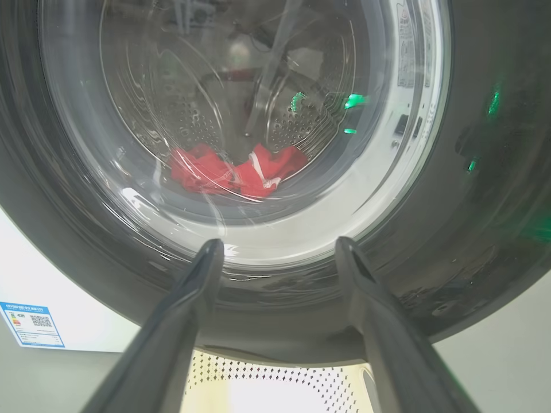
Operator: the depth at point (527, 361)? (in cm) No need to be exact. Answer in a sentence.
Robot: By my estimate, point (527, 361) is 58cm from the camera.
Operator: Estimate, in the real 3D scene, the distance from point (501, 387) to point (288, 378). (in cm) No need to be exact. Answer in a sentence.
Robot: The 3D distance between point (501, 387) and point (288, 378) comes to 43cm.
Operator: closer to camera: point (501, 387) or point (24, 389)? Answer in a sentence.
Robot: From the camera's viewpoint, the closer of point (501, 387) and point (24, 389) is point (24, 389).
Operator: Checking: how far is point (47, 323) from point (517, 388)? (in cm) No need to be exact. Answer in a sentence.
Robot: Point (517, 388) lies at a distance from point (47, 323) of about 84cm.
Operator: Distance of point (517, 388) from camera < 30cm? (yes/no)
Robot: No.
